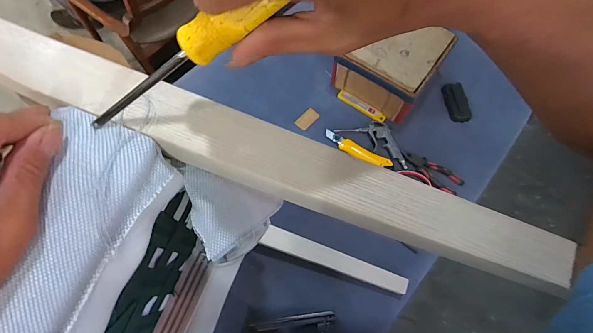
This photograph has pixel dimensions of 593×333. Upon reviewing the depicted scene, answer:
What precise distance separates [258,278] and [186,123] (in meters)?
0.532

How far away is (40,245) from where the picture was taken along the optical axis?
0.637ft

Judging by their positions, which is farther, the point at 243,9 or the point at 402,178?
the point at 402,178

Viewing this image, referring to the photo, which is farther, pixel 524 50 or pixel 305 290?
pixel 305 290

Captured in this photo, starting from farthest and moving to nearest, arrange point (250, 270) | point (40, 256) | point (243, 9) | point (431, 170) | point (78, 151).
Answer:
point (431, 170) > point (250, 270) > point (78, 151) > point (40, 256) > point (243, 9)

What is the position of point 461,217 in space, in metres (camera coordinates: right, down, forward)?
(0.112, 0.035, 0.226)

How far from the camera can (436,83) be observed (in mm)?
886

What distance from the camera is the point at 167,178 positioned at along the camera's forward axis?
24.7cm

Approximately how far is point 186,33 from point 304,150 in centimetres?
10.3

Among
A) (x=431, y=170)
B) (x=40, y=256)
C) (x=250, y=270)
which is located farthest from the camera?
(x=431, y=170)

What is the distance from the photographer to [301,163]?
22.8cm

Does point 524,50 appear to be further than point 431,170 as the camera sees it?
No

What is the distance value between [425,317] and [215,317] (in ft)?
3.278

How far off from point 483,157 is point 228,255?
647 mm

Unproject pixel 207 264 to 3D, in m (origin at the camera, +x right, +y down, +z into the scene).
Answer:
(-0.176, 0.194, 0.661)

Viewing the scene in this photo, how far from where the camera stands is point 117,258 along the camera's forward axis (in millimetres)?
225

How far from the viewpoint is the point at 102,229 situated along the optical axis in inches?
8.19

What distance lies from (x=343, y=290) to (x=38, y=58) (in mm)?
650

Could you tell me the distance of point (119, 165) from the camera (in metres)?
0.217

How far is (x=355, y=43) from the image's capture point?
6.46 inches

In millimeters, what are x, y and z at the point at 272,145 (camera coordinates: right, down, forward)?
(-16, -14, 229)

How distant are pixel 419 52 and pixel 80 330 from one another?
0.795 metres

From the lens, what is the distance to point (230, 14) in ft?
0.565
